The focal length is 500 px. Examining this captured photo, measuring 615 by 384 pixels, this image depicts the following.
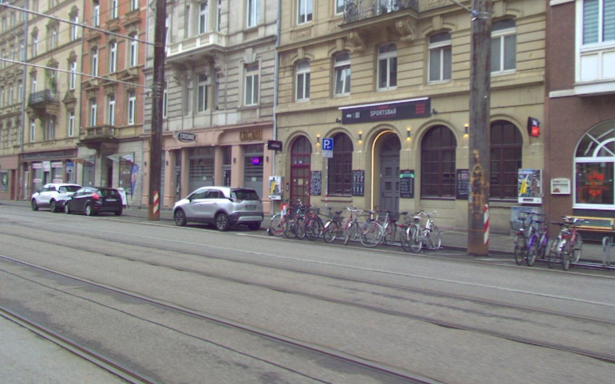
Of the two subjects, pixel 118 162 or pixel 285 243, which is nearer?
pixel 285 243

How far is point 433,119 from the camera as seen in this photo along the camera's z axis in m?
17.3

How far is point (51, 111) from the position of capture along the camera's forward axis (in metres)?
38.7

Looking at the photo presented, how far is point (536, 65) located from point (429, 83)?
3781 millimetres

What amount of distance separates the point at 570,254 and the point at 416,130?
25.5 feet

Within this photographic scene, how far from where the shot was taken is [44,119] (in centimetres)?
4113

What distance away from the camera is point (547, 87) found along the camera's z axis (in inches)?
586

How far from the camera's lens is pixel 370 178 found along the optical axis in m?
19.5

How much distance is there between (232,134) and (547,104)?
581 inches

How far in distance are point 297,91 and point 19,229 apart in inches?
477

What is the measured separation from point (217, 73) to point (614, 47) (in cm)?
1762

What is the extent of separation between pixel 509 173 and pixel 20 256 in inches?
540

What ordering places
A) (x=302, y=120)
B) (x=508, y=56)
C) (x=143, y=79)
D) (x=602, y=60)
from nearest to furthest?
(x=602, y=60), (x=508, y=56), (x=302, y=120), (x=143, y=79)

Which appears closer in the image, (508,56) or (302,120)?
(508,56)

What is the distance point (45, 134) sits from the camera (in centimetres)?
4110

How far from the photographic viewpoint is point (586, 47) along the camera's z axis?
1373 centimetres

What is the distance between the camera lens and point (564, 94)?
14.4 meters

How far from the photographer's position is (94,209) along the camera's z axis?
80.2 ft

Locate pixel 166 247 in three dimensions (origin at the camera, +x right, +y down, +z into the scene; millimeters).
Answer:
(-3294, 1273, 11747)

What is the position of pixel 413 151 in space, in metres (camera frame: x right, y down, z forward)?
(3.82, -1.40, 17.82)

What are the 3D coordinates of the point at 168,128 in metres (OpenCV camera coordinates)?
(-7.99, -3.58, 28.62)

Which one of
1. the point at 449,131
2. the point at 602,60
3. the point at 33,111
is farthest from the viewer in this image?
the point at 33,111

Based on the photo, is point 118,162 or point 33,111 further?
point 33,111
